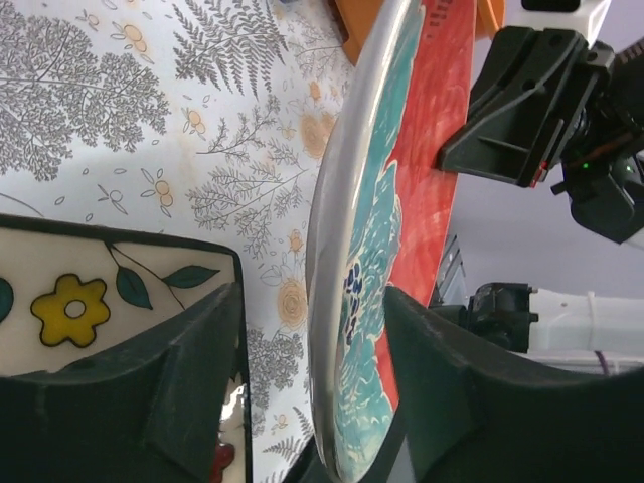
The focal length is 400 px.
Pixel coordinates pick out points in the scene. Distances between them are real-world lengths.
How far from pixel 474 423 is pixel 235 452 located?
0.215m

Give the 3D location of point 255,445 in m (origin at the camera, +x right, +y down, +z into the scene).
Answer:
(-0.042, 0.142, 0.278)

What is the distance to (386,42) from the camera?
0.090 metres

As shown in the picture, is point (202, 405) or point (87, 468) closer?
point (87, 468)

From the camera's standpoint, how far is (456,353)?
0.081 meters

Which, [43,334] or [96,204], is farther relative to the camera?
[96,204]

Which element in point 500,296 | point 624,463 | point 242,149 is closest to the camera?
point 624,463

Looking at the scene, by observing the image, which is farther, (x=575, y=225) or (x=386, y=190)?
(x=575, y=225)

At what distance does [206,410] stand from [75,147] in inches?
6.53

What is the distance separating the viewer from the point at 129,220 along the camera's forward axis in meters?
0.221

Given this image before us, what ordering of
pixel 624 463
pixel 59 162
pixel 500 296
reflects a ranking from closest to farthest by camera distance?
pixel 624 463, pixel 59 162, pixel 500 296

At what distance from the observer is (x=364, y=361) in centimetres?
18.5

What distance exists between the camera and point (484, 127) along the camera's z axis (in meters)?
0.249

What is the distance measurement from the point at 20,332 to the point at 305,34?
1.243ft

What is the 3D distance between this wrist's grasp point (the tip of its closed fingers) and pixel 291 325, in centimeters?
18.7

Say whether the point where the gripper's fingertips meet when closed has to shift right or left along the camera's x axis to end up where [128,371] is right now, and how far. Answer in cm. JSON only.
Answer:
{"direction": "left", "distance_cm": 3.0}

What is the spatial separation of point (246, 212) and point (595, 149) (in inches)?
11.57

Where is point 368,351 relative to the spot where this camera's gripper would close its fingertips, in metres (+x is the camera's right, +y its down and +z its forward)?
(0.028, 0.034, 0.042)

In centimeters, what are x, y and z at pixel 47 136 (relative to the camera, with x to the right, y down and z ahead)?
(-13.0, -5.3, 19.1)

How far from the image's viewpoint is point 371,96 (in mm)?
92

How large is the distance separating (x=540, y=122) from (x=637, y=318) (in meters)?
0.309

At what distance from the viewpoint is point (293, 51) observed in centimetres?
39.1

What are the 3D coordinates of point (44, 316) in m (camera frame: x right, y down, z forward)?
(-0.118, 0.031, 0.170)

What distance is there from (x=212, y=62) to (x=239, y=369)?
0.222m

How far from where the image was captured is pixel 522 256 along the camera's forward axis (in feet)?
2.491

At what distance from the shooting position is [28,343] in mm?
164

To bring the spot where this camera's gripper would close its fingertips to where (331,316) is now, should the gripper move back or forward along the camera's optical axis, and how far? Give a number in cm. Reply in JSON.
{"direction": "back", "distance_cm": 5.2}
